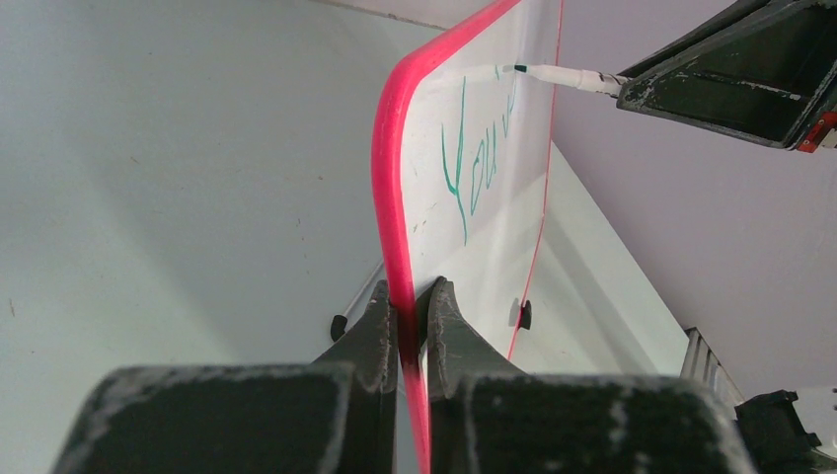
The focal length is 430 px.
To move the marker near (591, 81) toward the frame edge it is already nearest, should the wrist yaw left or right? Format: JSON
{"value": "left"}
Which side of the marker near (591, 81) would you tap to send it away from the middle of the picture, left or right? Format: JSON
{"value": "left"}
